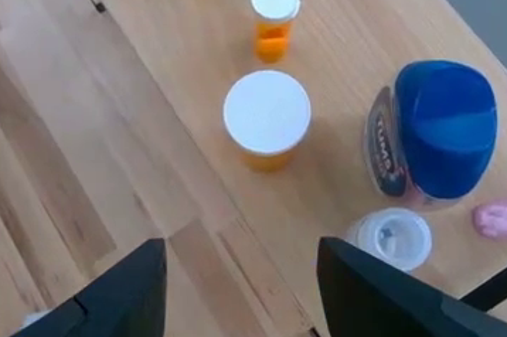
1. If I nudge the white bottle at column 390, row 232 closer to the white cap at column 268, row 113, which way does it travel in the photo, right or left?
left
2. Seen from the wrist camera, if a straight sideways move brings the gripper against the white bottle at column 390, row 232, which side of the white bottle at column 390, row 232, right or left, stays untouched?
right
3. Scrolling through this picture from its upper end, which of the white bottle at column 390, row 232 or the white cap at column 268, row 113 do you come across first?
the white cap
